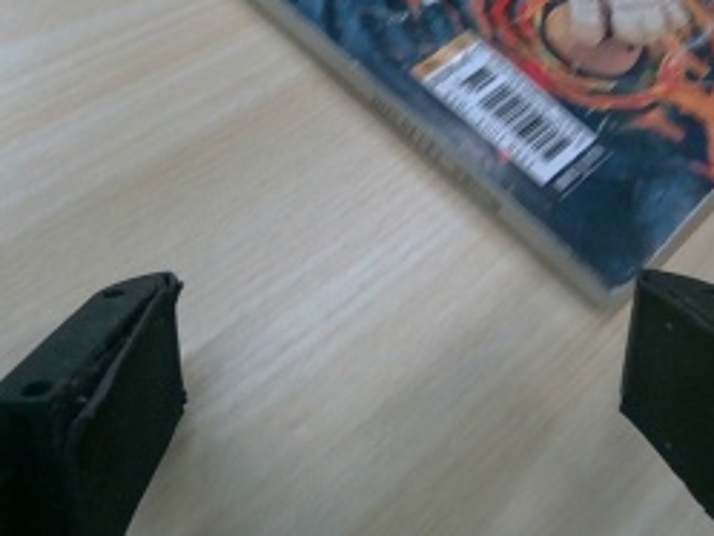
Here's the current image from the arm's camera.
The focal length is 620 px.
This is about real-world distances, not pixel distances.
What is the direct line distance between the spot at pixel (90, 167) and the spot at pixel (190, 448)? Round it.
~6 cm.
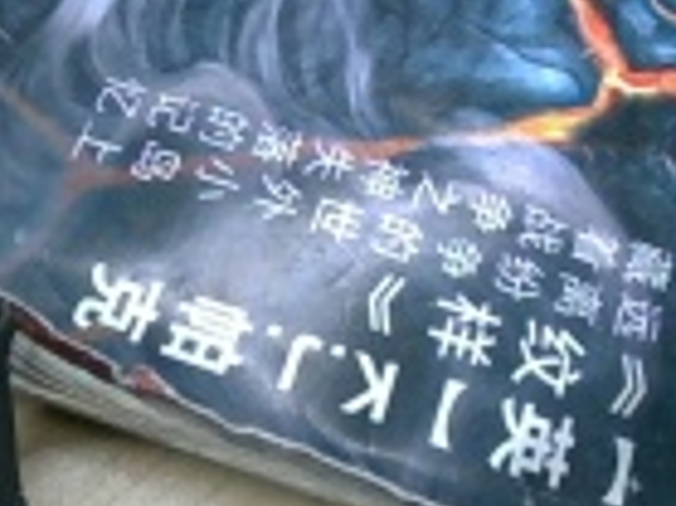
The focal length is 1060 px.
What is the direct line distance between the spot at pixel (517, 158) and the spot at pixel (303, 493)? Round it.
~4 cm.
